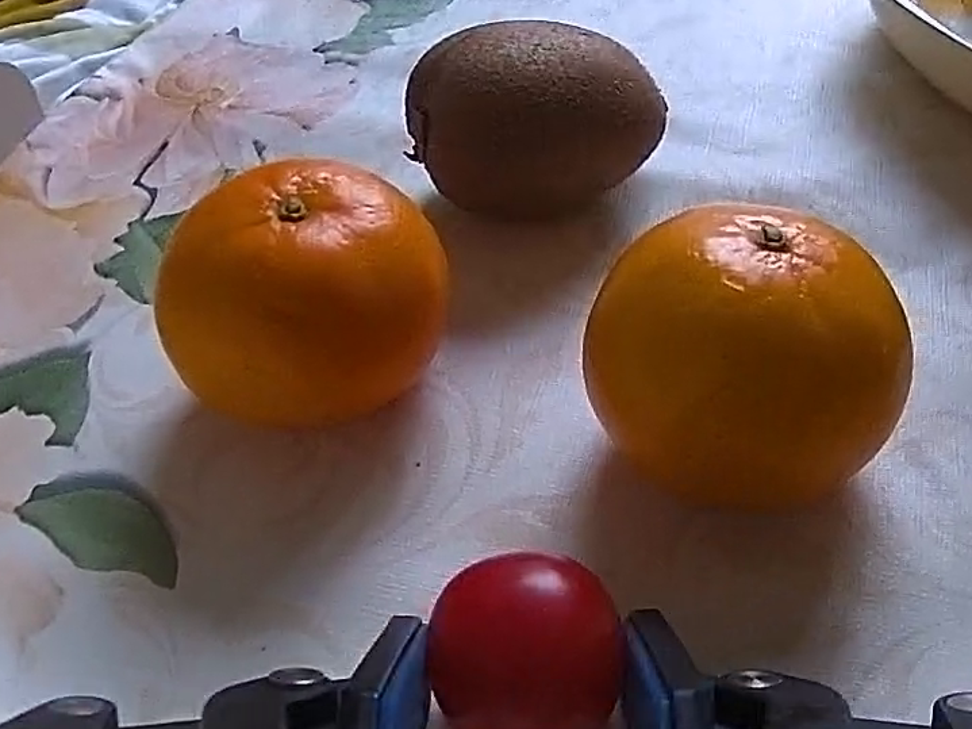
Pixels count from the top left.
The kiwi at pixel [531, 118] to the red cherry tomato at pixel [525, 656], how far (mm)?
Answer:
132 mm
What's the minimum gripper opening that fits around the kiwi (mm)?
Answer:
63 mm
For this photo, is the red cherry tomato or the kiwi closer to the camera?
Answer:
the red cherry tomato
